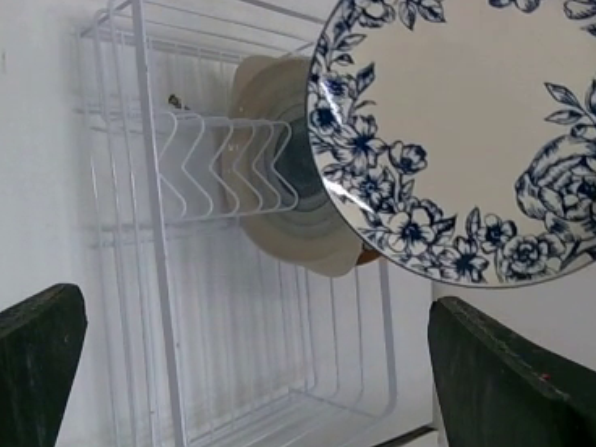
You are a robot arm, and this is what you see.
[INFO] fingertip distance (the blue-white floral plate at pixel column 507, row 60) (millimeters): 283
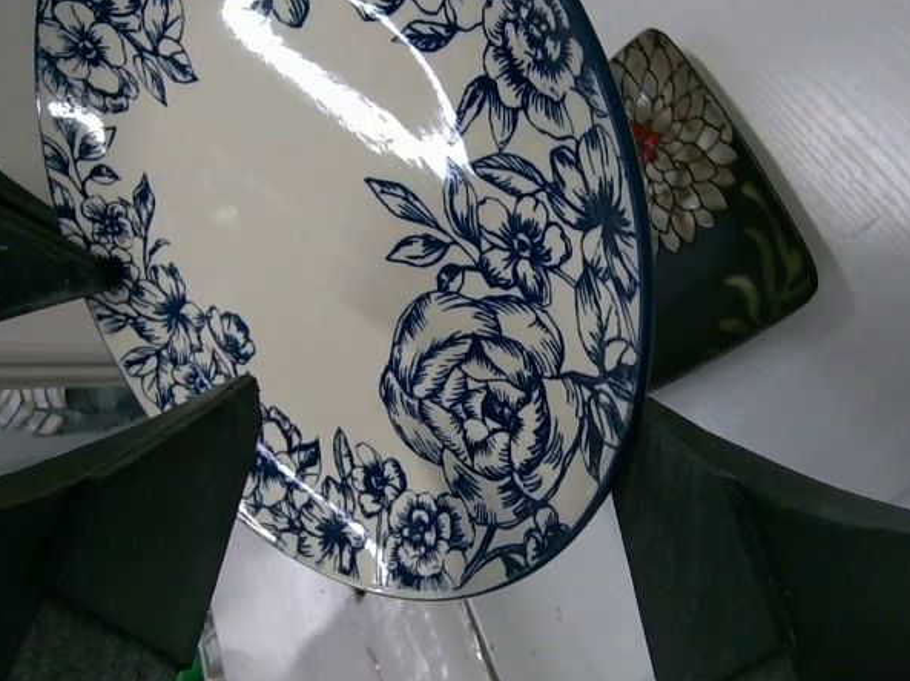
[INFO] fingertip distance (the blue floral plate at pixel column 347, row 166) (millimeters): 60
